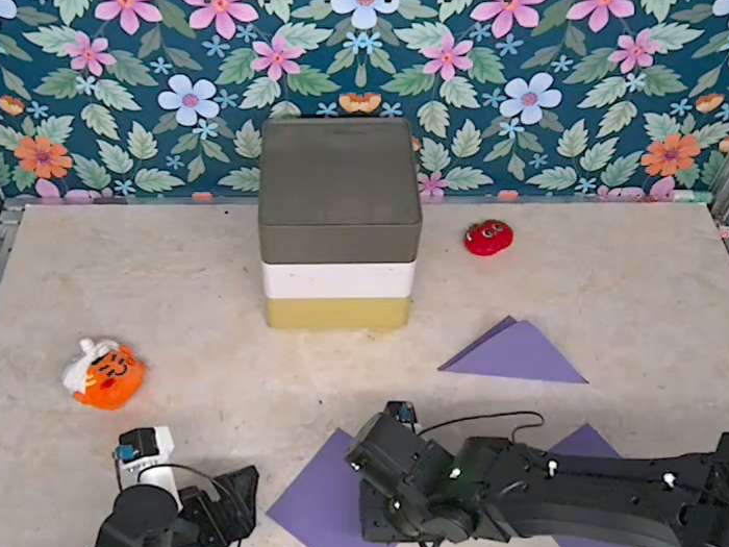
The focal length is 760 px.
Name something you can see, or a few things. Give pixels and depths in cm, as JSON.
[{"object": "small red toy", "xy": [486, 240], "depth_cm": 113.9}, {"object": "grey white yellow stacked box", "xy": [342, 198], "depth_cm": 118.9}, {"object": "orange tiger plush toy", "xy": [104, 375], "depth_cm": 96.4}]
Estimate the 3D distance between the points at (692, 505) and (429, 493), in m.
0.24
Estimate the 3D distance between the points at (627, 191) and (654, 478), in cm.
83.4
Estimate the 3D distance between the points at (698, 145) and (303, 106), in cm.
61.5
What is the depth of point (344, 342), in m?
1.06
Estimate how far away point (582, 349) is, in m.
1.05
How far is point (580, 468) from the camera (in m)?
0.58
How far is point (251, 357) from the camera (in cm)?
104.2
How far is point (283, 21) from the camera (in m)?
1.02
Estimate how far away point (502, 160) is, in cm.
120.8
